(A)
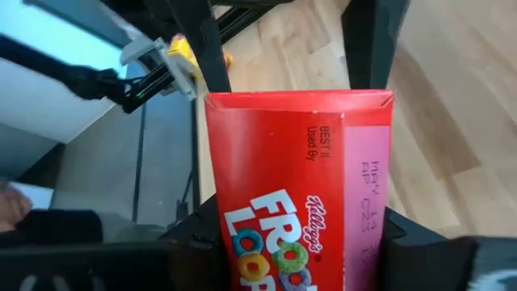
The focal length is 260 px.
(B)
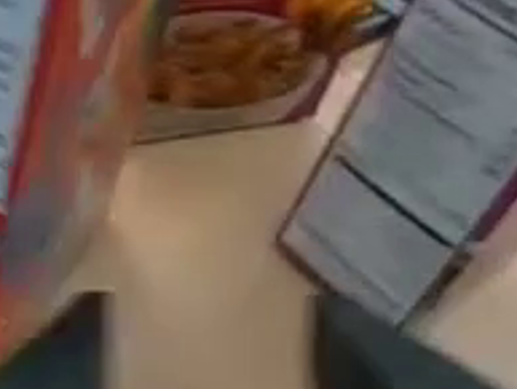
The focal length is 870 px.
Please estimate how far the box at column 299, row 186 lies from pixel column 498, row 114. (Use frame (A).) 332 millimeters
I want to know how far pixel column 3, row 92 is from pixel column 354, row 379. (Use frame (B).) 61 millimeters
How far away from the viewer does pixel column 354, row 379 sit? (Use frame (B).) 91 millimeters
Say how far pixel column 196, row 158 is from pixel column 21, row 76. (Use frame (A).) 3097 millimeters
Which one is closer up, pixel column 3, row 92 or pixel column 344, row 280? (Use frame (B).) Pixel column 3, row 92
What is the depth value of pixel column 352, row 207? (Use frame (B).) 211 millimeters
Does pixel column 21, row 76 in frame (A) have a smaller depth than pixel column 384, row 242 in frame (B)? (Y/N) N
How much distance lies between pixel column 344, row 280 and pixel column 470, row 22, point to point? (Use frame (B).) 73 millimeters
